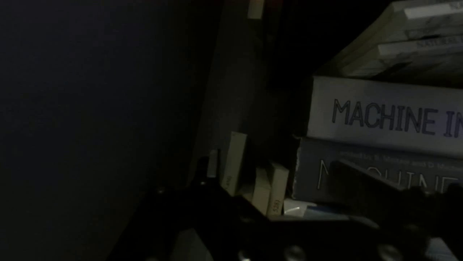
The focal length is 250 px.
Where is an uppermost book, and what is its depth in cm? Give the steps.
Pixel: (396, 116)
Edges: (384, 147), (392, 83)
Apparent size = √((392 - 384)² + (147 - 83)²) = 64 px
True size ≈ 4.0 cm
Distance from the camera = focal length × true size / apparent size = 250 × 4.0 / 64 = 15.6 cm
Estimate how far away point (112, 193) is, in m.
0.14
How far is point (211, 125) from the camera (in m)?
0.32
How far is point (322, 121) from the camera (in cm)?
15.4
